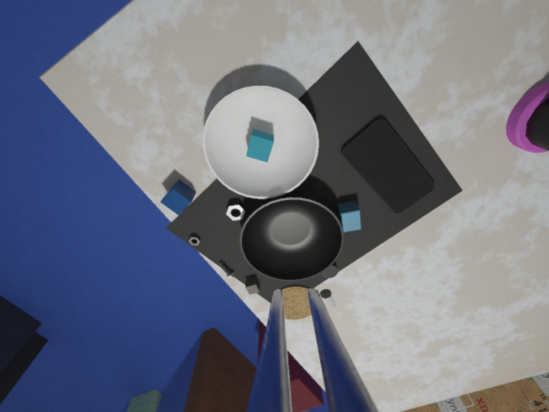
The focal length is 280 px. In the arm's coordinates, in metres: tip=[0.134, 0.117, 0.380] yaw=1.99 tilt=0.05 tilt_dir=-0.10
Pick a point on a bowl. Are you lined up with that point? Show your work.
Bowl: pixel (266, 118)
Spot straight below the gripper: (278, 113)
Error right in the picture ≈ -0.016 m
Error up in the picture ≈ -0.007 m
Picture right, in the arm's axes = (cos(yaw), sin(yaw)) = (cos(1.99), sin(1.99)) = (-0.407, 0.913)
Picture up, in the arm's axes = (-sin(yaw), cos(yaw)) = (-0.913, -0.407)
Move = error right × picture right + error up × picture up = -0.016 × (-0.407, 0.913) + (-0.007) × (-0.913, -0.407) = (0.013, -0.012) m
Target = tip + move = (0.134, 0.117) + (0.013, -0.012) = (0.147, 0.105) m
Distance to move = √(0.013² + (-0.012)²) = 0.018 m
Lined up (within 0.02 m)? 0.018 < 0.02, so yes
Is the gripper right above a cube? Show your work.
Cube: pixel (260, 145)
Spot straight below the gripper: (278, 113)
Error right in the picture ≈ -0.024 m
Error up in the picture ≈ -0.034 m
Picture right, in the arm's axes = (cos(yaw), sin(yaw)) = (cos(1.99), sin(1.99)) = (-0.407, 0.913)
Picture up, in the arm's axes = (-sin(yaw), cos(yaw)) = (-0.913, -0.407)
Move = error right × picture right + error up × picture up = -0.024 × (-0.407, 0.913) + (-0.034) × (-0.913, -0.407) = (0.041, -0.008) m
Target = tip + move = (0.134, 0.117) + (0.041, -0.008) = (0.175, 0.109) m
Distance to move = √(0.041² + (-0.008)²) = 0.042 m
Lined up (within 0.02 m)? 0.042 ≥ 0.02, so no
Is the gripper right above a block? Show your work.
Block: pixel (178, 196)
Spot straight below the gripper: (278, 113)
Error right in the picture ≈ -0.142 m
Error up in the picture ≈ -0.111 m
Picture right, in the arm's axes = (cos(yaw), sin(yaw)) = (cos(1.99), sin(1.99)) = (-0.407, 0.913)
Picture up, in the arm's axes = (-sin(yaw), cos(yaw)) = (-0.913, -0.407)
Move = error right × picture right + error up × picture up = -0.142 × (-0.407, 0.913) + (-0.111) × (-0.913, -0.407) = (0.159, -0.084) m
Target = tip + move = (0.134, 0.117) + (0.159, -0.084) = (0.293, 0.033) m
Distance to move = √(0.159² + (-0.084)²) = 0.180 m
Lined up (within 0.02 m)? 0.180 ≥ 0.02, so no
